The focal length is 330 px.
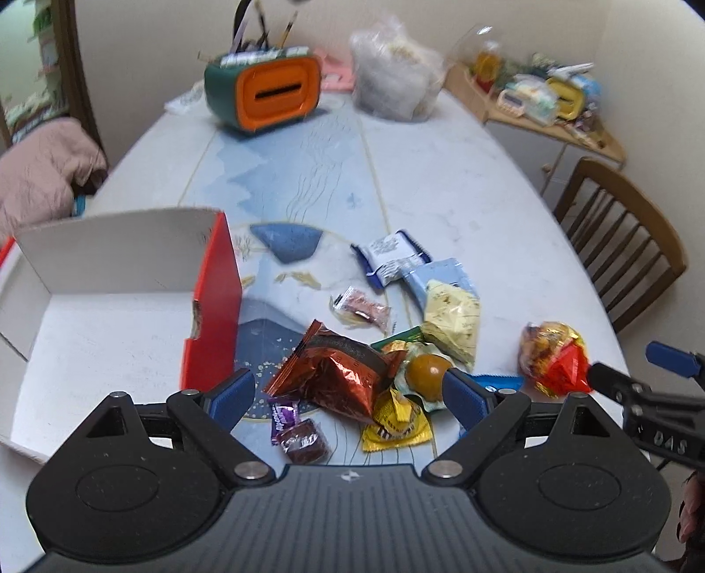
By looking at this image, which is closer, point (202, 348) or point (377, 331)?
point (202, 348)

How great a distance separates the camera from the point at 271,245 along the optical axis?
0.38 m

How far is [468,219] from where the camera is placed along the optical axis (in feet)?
1.48

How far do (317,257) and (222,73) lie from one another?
38.4 centimetres

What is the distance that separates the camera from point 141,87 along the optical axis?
2.593 ft

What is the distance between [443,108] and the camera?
2.419ft

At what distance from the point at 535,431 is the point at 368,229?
0.35 metres

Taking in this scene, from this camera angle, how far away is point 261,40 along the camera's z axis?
493mm

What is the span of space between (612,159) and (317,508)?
1221 millimetres

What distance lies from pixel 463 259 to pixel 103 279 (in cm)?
43.2

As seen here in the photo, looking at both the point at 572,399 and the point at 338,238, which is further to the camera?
the point at 338,238

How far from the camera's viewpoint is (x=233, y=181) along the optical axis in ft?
1.50

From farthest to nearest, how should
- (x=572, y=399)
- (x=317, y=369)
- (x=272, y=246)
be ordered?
(x=272, y=246) → (x=317, y=369) → (x=572, y=399)

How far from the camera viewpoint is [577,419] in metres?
0.08

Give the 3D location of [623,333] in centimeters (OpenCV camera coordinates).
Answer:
(92.6, 13.5, 82.0)

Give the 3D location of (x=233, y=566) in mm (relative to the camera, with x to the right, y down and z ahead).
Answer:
(-17, 41, 34)

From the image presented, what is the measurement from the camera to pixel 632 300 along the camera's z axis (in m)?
0.73

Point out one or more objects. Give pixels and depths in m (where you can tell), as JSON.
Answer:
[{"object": "purple sweet", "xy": [283, 416], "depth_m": 0.253}, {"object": "yellow candy pack", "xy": [396, 429], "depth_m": 0.233}, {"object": "open red box", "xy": [211, 304], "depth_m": 0.227}, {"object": "pink coat", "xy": [39, 167]}, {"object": "copper foil packet", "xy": [339, 370], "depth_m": 0.237}]
